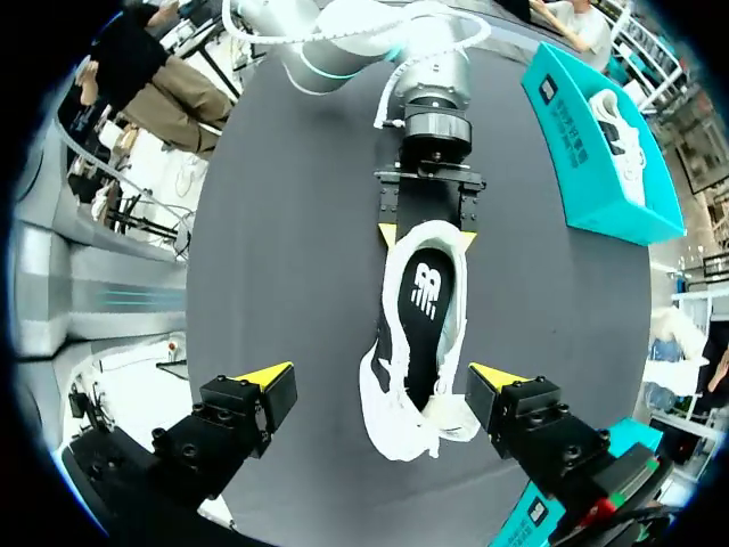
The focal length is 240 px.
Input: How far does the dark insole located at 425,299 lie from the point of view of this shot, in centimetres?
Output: 26.7
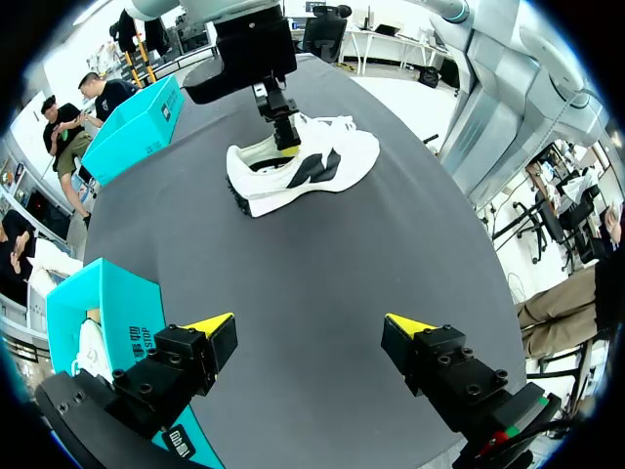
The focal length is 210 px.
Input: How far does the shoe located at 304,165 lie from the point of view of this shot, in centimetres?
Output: 29.5
